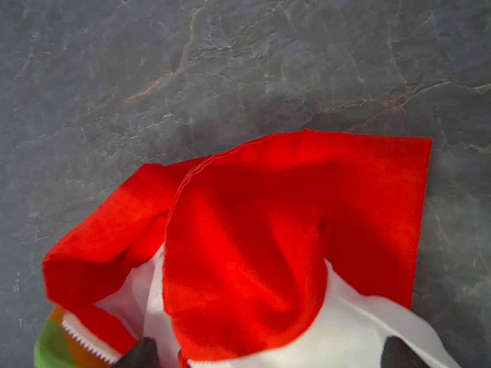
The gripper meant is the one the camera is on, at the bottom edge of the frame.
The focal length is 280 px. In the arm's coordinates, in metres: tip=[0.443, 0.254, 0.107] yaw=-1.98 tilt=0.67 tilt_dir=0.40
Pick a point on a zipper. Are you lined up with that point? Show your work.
Zipper: at (72, 326)
Going straight down, the gripper lands at: (303, 313)
Offset right in the image ≈ -0.158 m
Offset up in the image ≈ -0.034 m
Image right, in the arm's axes = (cos(yaw), sin(yaw)) = (cos(-1.98), sin(-1.98)) = (-0.398, -0.917)
Image up, in the arm's axes = (-sin(yaw), cos(yaw)) = (0.917, -0.398)
Move = offset right × image right + offset up × image up = -0.158 × (-0.398, -0.917) + (-0.034) × (0.917, -0.398) = (0.032, 0.158) m
New position = tip + move = (0.443, 0.254) + (0.032, 0.158) = (0.475, 0.412) m
Distance to move = √(0.032² + 0.158²) = 0.161 m
Lined up (within 0.02 m)? 0.161 ≥ 0.02, so no
